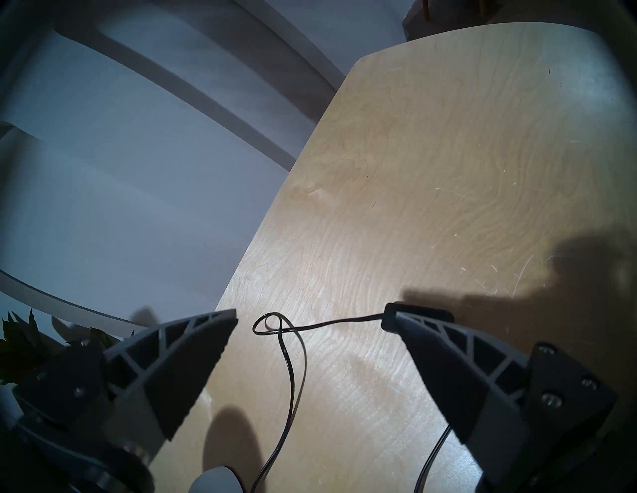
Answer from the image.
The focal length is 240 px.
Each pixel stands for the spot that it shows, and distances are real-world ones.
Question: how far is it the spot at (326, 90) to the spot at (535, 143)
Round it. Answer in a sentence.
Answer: My estimate is 198 centimetres.

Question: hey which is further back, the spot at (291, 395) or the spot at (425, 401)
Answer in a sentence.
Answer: It's the spot at (291, 395).

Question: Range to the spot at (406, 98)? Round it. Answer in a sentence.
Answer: Its depth is about 32 centimetres.

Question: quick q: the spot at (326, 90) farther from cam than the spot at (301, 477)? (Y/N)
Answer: Y

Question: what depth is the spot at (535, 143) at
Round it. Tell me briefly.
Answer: Maybe 18 centimetres.

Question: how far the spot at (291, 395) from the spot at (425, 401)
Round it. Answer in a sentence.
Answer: It comes to 16 centimetres.

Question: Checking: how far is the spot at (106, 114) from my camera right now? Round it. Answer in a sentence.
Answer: The camera is 97 centimetres from the spot at (106, 114).

